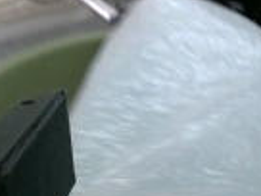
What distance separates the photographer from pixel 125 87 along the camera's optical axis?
0.709 ft

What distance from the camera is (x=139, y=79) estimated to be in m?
0.22

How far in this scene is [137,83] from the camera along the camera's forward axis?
0.22 metres

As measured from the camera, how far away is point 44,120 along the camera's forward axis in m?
0.10

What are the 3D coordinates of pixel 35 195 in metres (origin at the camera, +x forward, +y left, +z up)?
(0.093, 0.020, -0.021)

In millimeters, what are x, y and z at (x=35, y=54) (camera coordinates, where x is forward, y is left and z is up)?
(256, 54, 25)

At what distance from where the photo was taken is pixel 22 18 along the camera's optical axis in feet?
6.51

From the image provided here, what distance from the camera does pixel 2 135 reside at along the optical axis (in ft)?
0.30

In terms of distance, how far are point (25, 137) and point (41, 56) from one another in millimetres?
171

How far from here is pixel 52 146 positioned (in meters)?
0.10

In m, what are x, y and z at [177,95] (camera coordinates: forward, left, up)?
(0.213, -0.025, 0.001)

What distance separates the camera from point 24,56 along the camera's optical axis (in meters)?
0.25

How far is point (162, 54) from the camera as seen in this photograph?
22.5 cm
